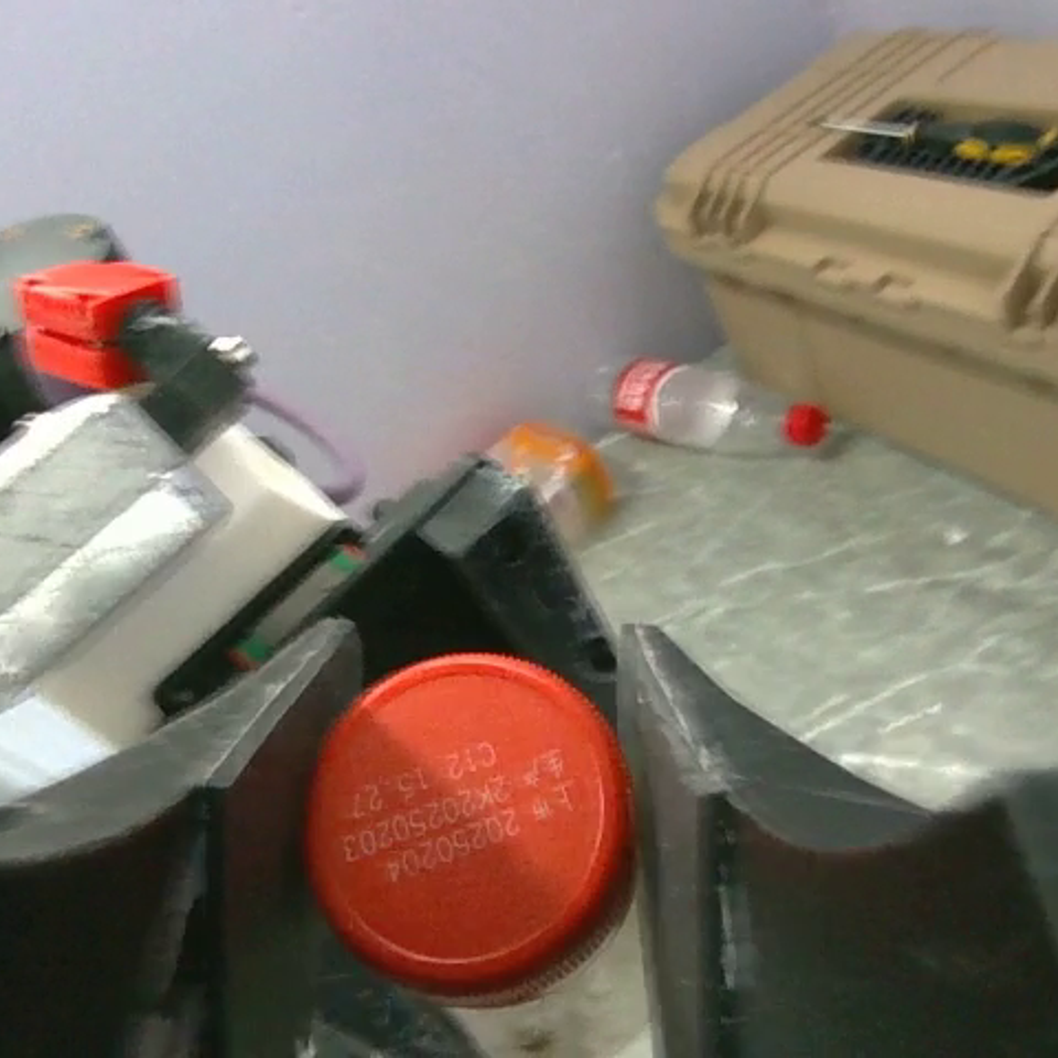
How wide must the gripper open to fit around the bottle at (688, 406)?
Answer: 2.5 inches
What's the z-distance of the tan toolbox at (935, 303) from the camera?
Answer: 20.6 inches
